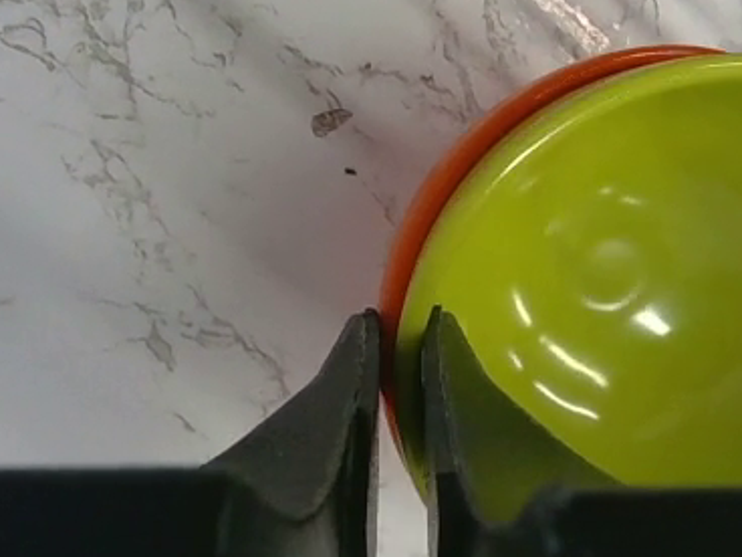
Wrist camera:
Operator: What's the fingertip-to-target distance if the target is the lime green bowl near (706,271)?
Robot: 6.8 centimeters
Operator: Please check if the fingers are aligned to the orange-red bowl near (406,251) within 4 centimeters. Return a boolean.
Robot: True
Operator: How far away along the pointing direction is the orange-red bowl near (406,251) from the gripper fingertips?
Robot: 0.7 centimeters
